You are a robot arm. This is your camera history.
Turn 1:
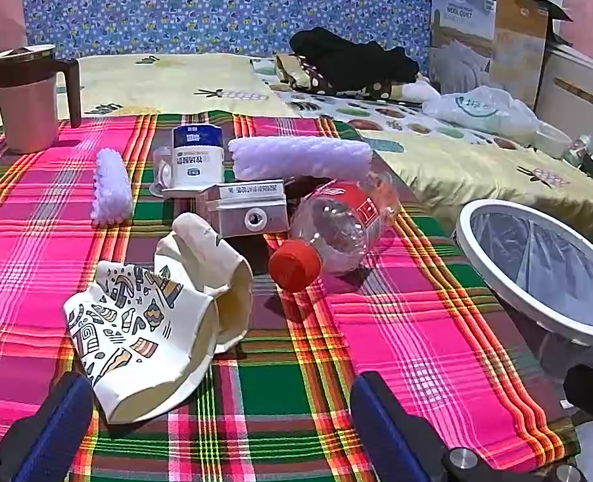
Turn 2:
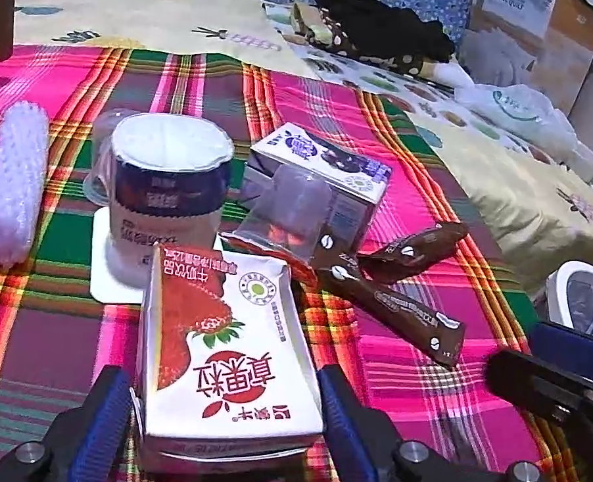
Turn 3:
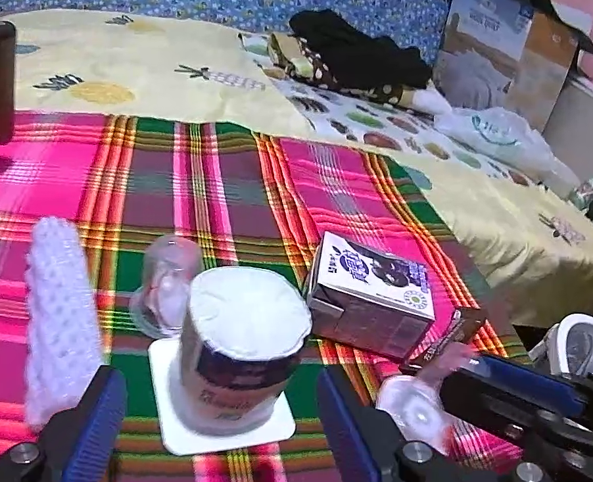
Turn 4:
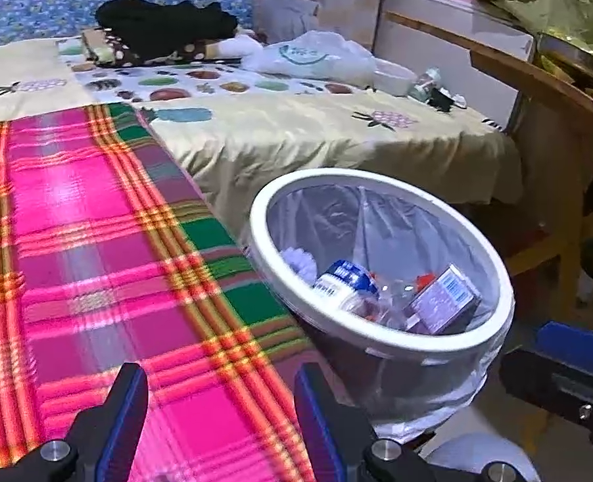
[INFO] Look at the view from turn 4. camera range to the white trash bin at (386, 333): 0.247 m
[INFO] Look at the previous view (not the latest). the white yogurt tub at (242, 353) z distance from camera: 0.128 m
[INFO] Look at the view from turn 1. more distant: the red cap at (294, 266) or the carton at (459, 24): The carton
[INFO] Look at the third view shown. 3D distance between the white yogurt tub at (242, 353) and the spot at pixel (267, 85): 0.836 m
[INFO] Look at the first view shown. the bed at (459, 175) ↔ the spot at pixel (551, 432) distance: 0.630 m
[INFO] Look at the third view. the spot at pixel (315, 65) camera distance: 0.969 m
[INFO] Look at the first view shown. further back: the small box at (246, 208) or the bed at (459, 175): The bed
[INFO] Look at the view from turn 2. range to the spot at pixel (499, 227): 0.597 m
